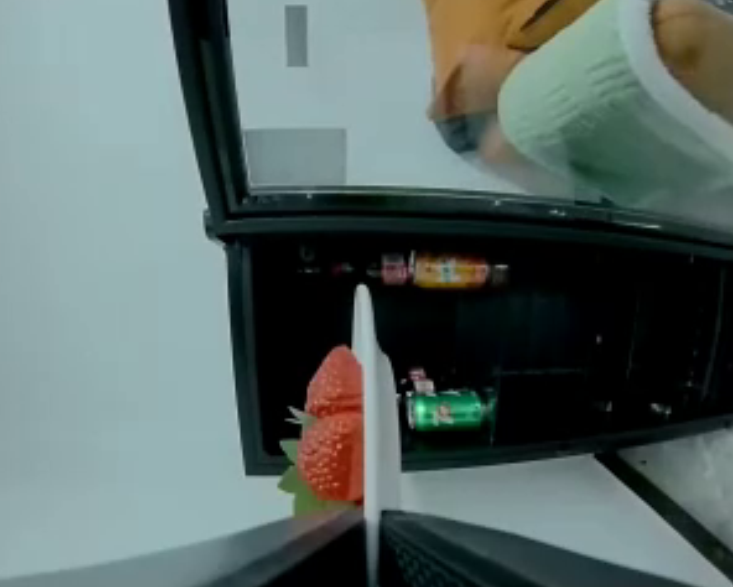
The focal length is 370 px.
**Question:** Find out if the point at (x=439, y=563) is farther than 100 mm from the camera
**Answer:** No

**Question:** Find out if the point at (x=268, y=558) is farther than 34 mm from the camera
**Answer:** Yes

**Question:** Find out if the point at (x=437, y=583) is farther than 34 mm from the camera
**Answer:** Yes

